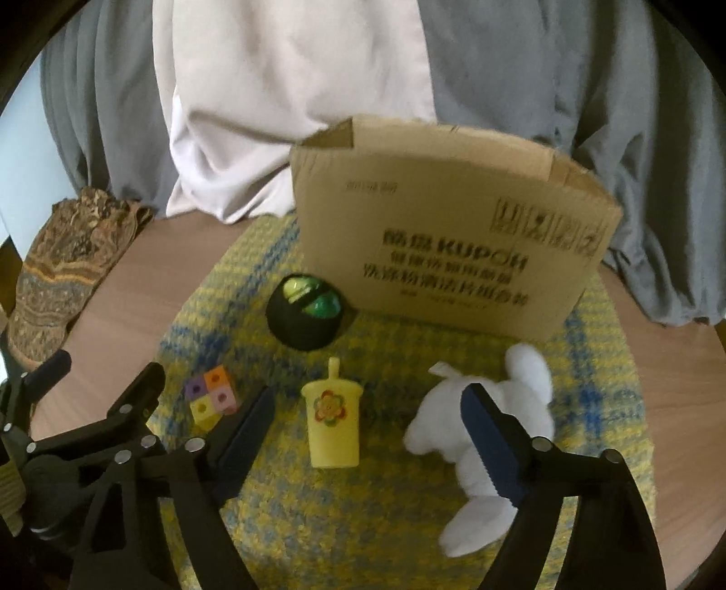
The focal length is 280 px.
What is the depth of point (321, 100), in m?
0.33
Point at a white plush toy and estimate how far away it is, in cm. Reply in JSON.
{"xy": [437, 427], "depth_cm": 15.2}
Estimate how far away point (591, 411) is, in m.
0.18
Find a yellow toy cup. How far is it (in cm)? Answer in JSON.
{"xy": [334, 398], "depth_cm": 17.3}
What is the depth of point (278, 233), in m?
0.37
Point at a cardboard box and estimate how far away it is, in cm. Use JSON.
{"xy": [480, 230], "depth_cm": 16.7}
